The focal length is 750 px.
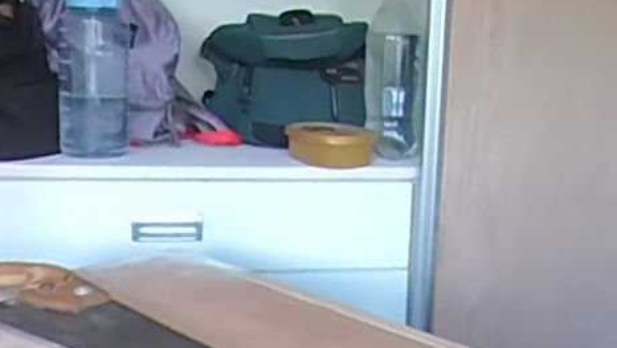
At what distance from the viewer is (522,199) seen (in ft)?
3.79

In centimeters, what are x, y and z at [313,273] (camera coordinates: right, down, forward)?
(0.8, 16.5, 125.0)

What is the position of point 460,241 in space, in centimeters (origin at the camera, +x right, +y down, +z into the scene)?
(23.6, 10.5, 116.4)

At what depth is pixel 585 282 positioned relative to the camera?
4.073 ft

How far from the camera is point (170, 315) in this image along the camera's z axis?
80.5 cm

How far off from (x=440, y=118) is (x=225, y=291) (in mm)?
476

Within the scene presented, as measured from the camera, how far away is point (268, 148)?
1.33 metres

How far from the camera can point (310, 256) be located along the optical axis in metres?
1.26

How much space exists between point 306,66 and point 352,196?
274mm

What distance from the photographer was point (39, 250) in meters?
1.14

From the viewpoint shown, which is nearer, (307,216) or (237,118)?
(307,216)

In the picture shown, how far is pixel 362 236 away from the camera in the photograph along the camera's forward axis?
48.29 inches

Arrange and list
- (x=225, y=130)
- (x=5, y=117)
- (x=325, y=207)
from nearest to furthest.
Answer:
1. (x=5, y=117)
2. (x=325, y=207)
3. (x=225, y=130)

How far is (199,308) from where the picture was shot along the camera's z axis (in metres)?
0.81

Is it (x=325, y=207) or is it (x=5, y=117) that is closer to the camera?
(x=5, y=117)

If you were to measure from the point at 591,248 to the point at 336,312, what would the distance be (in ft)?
1.96

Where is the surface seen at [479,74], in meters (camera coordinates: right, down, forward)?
(0.252, -0.146, 1.096)

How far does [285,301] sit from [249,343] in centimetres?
11.7

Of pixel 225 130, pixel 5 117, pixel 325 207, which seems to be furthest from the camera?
pixel 225 130

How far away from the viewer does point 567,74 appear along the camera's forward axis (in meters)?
1.06

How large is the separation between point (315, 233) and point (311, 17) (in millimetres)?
376

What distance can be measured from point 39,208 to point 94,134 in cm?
15.0

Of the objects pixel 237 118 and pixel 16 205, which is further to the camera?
pixel 237 118
